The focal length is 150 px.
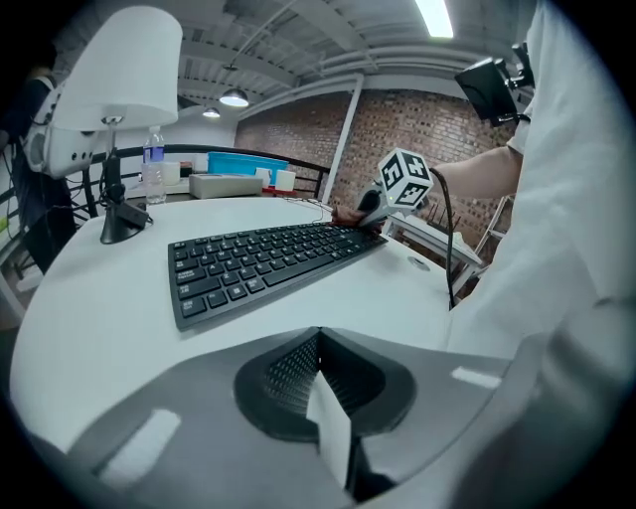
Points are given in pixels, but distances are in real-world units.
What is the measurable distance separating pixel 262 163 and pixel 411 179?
0.69 metres

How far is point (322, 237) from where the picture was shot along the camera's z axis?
0.909ft

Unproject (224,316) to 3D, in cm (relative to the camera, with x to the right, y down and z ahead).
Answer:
(-8.5, 5.6, 11.7)

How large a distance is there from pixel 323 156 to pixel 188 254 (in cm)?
280.3

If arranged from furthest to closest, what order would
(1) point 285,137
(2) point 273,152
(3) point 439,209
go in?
(2) point 273,152 > (1) point 285,137 > (3) point 439,209

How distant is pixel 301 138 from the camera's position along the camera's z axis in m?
2.57

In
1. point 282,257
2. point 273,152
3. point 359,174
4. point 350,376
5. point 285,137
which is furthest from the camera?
point 273,152

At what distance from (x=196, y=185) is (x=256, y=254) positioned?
1.335ft

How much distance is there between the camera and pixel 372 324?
15.5 centimetres

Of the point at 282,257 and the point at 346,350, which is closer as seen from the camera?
the point at 346,350

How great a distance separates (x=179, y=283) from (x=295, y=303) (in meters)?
0.12

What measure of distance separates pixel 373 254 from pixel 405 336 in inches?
7.63

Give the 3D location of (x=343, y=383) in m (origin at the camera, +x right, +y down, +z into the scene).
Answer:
(0.015, 0.080, 0.076)

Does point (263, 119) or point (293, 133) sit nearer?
point (293, 133)

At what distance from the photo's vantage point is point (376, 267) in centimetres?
27.1

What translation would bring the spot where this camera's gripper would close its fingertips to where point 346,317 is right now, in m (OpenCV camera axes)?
(0.022, 0.016, 0.046)

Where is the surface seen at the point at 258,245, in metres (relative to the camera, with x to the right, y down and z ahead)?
(-0.084, -0.013, 0.202)

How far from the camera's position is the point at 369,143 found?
178.9 centimetres

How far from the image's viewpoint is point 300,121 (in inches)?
97.78

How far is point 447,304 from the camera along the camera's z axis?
0.22 metres

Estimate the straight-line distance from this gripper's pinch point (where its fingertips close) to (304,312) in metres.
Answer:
0.05

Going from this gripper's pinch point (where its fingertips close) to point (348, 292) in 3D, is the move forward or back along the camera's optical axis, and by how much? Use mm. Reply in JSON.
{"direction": "forward", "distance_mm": 82}

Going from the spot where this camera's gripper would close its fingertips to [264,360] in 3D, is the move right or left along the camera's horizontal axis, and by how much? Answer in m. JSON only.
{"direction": "left", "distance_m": 0.032}

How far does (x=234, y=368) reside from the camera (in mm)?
49

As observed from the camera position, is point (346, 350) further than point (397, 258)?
No

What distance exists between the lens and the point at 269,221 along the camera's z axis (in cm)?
32.9

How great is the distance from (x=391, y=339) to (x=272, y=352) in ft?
0.44
